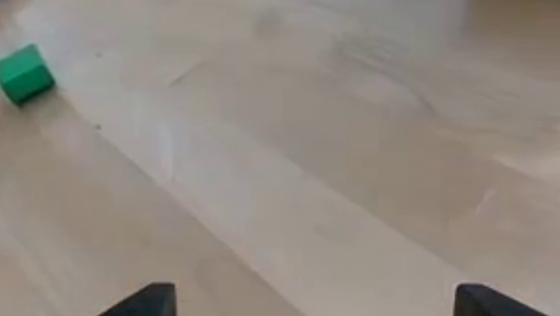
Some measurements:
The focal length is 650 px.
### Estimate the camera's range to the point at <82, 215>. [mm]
303 mm

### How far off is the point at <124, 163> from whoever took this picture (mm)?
323 mm

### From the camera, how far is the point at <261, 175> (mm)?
283 mm

